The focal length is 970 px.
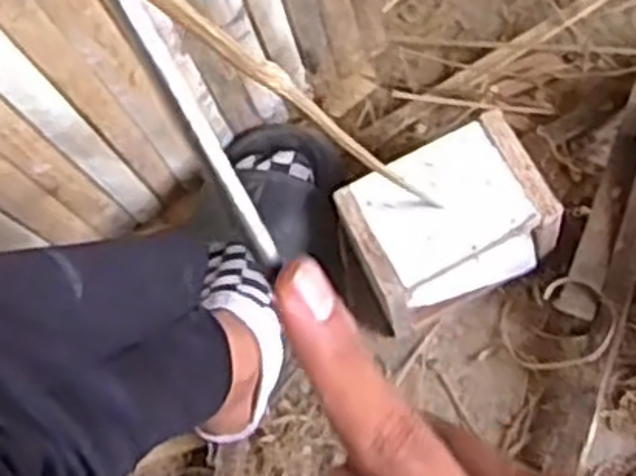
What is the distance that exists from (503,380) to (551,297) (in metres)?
0.085

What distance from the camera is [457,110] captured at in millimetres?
911

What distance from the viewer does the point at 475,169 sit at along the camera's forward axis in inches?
30.82

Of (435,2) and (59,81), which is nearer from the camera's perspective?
(59,81)

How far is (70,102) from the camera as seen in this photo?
703 millimetres

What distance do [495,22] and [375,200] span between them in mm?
288

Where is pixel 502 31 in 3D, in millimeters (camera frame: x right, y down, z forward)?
(183, -206, 950)

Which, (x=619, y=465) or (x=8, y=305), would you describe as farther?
(x=619, y=465)

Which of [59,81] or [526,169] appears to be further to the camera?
[526,169]

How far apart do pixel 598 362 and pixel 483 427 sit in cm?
11.6

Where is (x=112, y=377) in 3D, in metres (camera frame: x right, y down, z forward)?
(-0.109, 0.075, 0.529)

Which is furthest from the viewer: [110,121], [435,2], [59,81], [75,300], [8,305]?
[435,2]

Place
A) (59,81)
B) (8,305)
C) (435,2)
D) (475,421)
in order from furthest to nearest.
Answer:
1. (435,2)
2. (475,421)
3. (59,81)
4. (8,305)

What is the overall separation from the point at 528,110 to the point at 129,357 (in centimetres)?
49.9

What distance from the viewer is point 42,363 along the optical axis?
1.559ft

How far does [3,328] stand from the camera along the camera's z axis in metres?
0.463

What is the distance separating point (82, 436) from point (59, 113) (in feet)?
0.981

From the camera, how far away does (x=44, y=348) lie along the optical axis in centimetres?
48.5

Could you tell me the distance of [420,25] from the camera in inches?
38.09

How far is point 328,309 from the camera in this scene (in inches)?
8.68

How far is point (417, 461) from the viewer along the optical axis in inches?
8.88

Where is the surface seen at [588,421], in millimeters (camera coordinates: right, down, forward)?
(225, 153, 788)

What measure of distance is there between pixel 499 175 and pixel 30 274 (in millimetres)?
403
